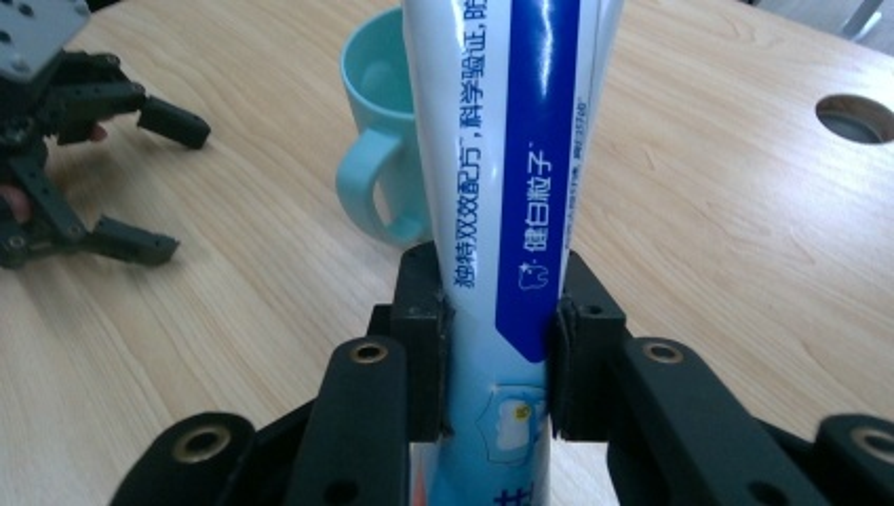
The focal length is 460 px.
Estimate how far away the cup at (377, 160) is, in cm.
21.6
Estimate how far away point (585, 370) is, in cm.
7.5
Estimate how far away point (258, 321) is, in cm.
24.5
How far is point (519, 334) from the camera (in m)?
0.078
